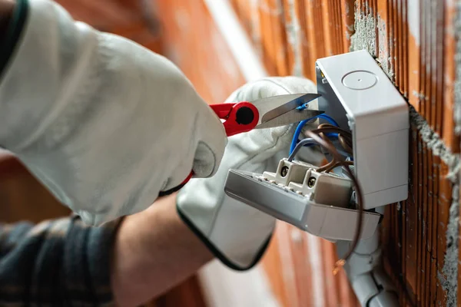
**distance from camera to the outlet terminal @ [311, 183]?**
about 54 centimetres

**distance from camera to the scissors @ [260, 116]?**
about 61 centimetres

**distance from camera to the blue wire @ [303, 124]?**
about 60 centimetres

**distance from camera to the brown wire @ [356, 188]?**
about 51 centimetres

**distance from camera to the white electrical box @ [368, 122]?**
about 52 centimetres

